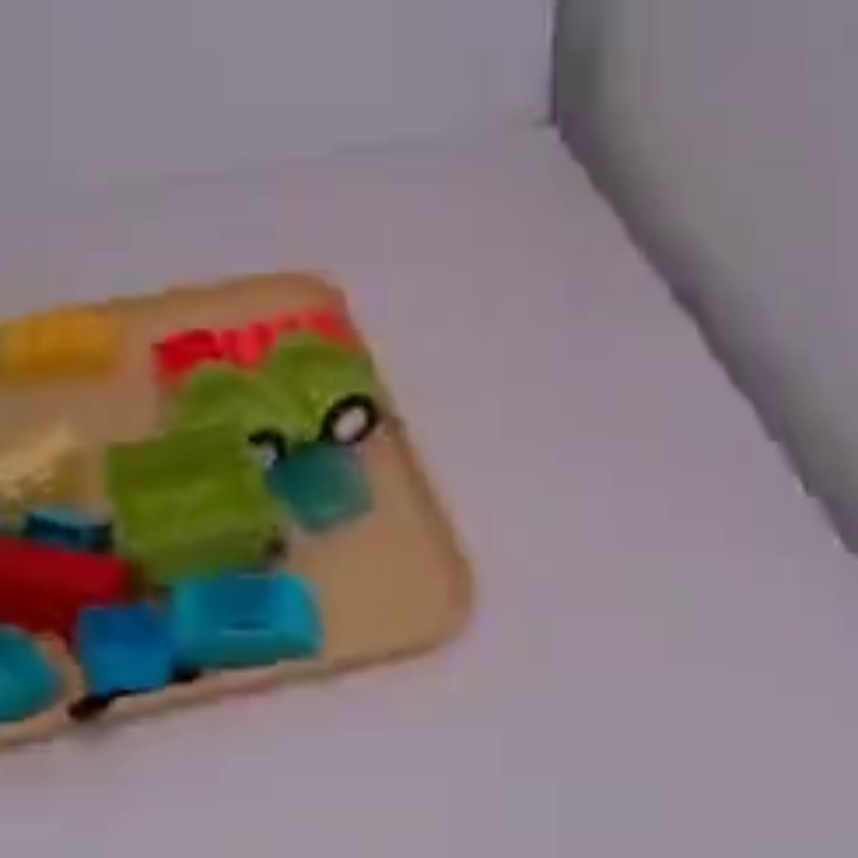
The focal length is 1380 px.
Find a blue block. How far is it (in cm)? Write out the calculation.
Location: (236, 618)
Edges: (173, 619), (316, 619)
Apparent size = 316 - 173 = 143 px
True size ~ 5.7 cm
Distance from the camera = focal length * true size / apparent size = 1380 * 5.7 / 143 = 55.0 cm
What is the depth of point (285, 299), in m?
0.74
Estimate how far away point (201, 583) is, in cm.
56.3
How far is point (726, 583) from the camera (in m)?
0.59
